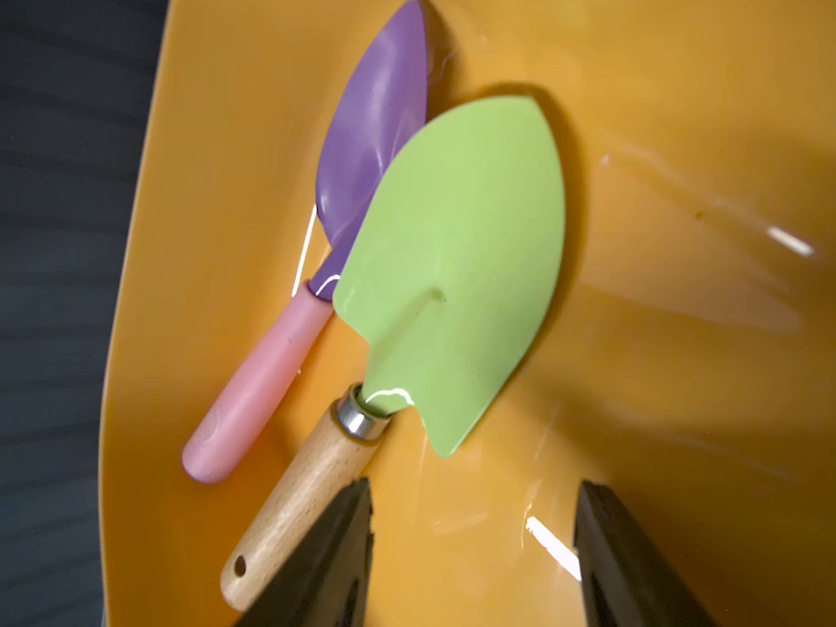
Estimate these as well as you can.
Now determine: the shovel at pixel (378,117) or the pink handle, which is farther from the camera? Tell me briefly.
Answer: the pink handle
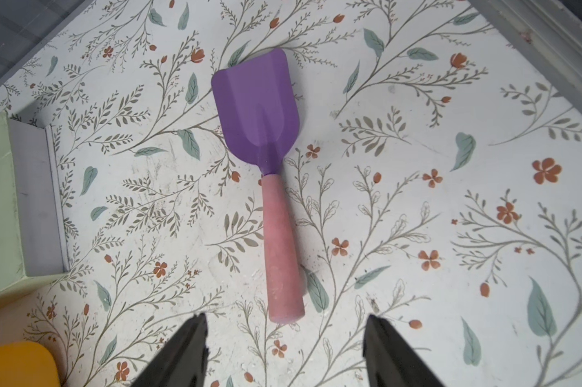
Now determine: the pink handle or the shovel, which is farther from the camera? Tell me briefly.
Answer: the shovel
